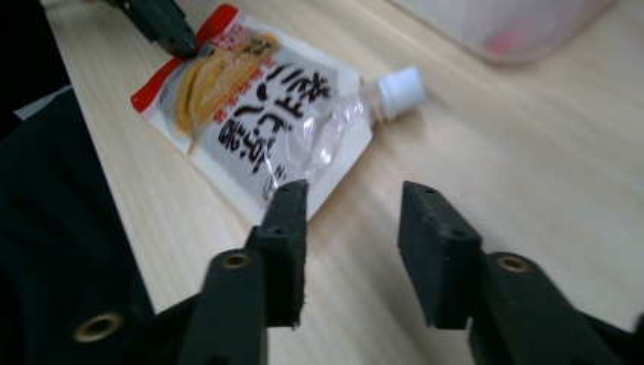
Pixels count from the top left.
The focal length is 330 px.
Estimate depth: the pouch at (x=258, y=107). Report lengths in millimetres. 170 mm
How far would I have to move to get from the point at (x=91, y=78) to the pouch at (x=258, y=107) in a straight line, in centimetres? 16.9 cm
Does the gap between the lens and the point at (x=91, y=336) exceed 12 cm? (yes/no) no
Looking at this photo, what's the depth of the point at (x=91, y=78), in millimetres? 251 mm
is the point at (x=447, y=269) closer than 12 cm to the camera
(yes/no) yes
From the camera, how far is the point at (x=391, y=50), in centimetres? 17.9 cm
